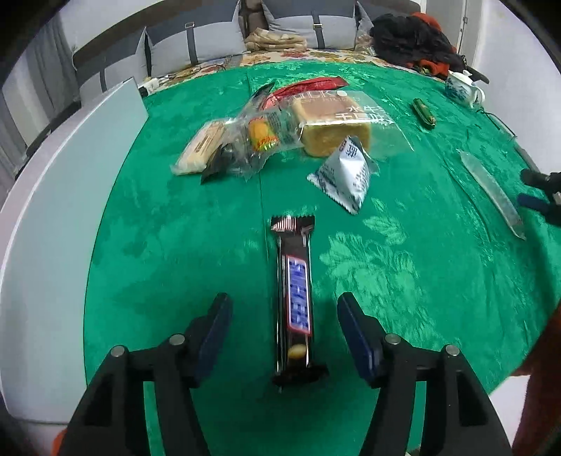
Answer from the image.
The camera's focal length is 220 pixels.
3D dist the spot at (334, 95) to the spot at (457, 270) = 21.6 centimetres
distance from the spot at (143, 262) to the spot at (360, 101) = 27.0 centimetres
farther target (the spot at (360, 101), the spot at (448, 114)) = the spot at (448, 114)
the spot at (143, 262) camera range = 16.0 centimetres
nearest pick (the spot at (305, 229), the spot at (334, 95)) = the spot at (305, 229)
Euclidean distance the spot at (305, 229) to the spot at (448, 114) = 44.2 centimetres
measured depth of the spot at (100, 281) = 15.1 centimetres
